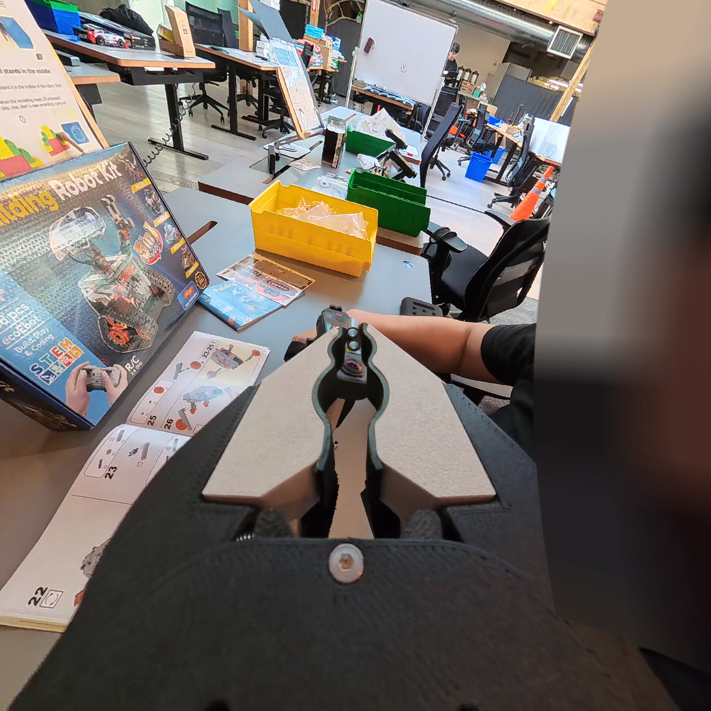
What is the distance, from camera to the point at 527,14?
193.93 inches

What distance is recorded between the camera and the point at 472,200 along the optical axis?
450.9cm

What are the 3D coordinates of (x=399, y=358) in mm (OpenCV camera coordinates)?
(16, 1, 108)

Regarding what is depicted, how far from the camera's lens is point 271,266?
0.690 metres

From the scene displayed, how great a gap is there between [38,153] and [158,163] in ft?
10.238

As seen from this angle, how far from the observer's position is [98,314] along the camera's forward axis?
350 mm

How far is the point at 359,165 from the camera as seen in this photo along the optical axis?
152.1 centimetres

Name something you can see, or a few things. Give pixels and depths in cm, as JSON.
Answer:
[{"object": "blue kit box", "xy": [88, 284], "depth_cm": 34.1}, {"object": "yellow bin", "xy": [311, 238], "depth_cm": 68.3}, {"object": "green bin", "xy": [388, 207], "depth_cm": 97.5}, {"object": "office chair", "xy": [496, 269], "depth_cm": 114.2}]

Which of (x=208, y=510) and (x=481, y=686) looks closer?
(x=481, y=686)

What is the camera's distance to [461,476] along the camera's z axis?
2.67 inches

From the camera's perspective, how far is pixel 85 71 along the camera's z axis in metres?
1.598

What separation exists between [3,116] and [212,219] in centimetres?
45.1

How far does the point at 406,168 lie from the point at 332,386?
4.202ft

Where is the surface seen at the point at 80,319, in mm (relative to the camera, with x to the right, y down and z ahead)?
(-305, -40, 331)

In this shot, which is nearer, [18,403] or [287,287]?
[18,403]

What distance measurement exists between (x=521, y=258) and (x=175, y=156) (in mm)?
3348

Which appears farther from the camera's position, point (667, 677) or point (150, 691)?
point (667, 677)

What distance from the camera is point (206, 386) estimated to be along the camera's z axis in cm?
42.7
